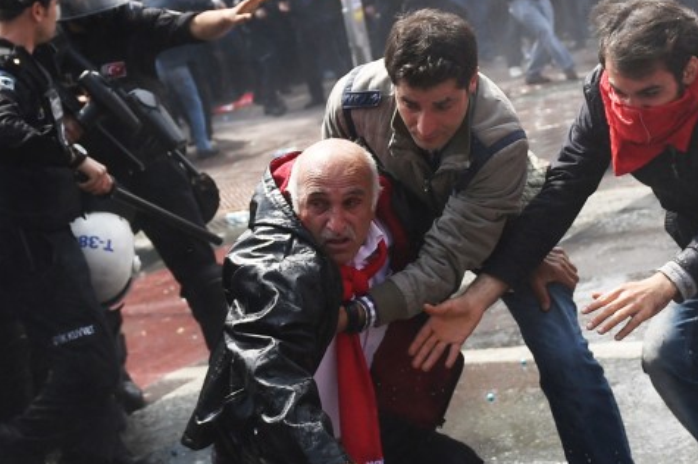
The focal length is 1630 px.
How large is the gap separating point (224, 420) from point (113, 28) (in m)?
2.56

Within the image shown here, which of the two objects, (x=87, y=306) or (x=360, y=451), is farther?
(x=87, y=306)

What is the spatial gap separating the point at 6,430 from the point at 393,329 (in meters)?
1.48

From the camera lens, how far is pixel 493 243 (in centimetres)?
416

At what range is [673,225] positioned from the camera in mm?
4387

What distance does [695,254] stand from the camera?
4.01 m

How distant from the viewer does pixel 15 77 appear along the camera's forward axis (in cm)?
498

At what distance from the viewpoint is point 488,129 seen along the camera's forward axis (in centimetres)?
419

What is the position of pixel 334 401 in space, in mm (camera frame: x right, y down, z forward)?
(-36, 397, 3861)

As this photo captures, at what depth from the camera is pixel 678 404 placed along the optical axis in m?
4.25

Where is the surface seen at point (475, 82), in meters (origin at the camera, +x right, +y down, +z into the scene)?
(0.31, -0.37, 4.14)

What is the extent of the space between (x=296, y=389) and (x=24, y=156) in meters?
1.68

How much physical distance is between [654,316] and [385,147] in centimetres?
79

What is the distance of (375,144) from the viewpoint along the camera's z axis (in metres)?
4.27

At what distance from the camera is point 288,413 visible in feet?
11.7

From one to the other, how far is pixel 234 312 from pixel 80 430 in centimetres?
142

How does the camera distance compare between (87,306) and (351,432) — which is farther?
(87,306)

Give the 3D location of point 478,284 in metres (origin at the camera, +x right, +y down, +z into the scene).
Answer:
(0.32, 0.13, 4.13)

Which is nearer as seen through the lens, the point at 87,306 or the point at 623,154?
the point at 623,154

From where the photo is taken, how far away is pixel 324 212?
3762 mm

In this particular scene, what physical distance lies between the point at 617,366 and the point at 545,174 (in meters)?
1.78
